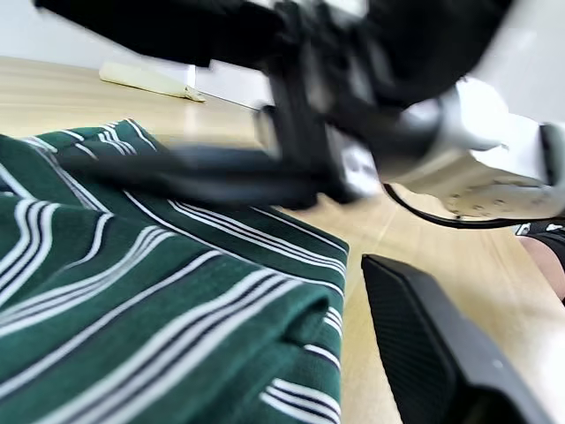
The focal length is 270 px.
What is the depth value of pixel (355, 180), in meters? 0.122 meters
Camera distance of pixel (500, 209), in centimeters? 18.7 centimeters
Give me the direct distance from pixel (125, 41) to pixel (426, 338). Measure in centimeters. 14.8 centimeters
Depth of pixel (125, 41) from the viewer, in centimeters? 10.9 centimeters
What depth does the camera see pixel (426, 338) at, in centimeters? 5.8 centimeters
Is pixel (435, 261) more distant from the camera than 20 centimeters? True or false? true
